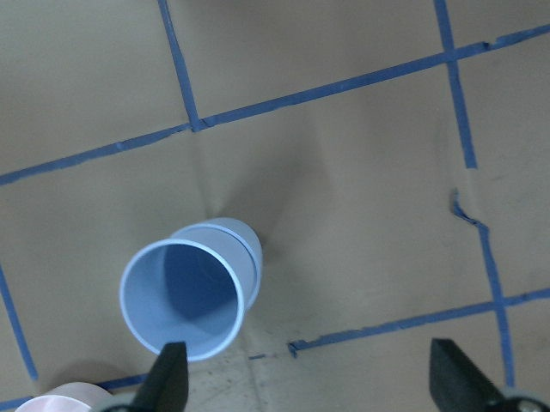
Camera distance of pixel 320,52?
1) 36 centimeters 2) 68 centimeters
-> 1
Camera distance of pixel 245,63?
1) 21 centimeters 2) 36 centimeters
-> 2
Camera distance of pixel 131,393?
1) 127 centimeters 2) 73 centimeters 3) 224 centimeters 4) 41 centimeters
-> 4
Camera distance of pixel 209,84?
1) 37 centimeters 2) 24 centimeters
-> 1
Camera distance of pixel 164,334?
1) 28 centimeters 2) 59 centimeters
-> 1
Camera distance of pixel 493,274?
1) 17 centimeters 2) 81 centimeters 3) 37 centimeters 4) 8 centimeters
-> 3
